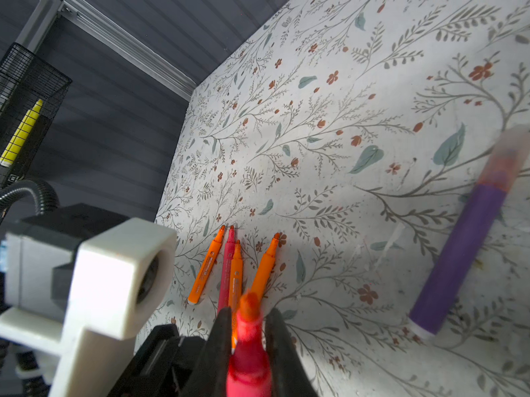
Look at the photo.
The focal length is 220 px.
What's the offset between my fingertips and the purple pen @ (511, 150), per axis of my own frame, in centimetres? Format: JSON Use signs: + is right and up and forward.
Answer: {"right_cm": 16.2, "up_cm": 4.9, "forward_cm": 7.0}
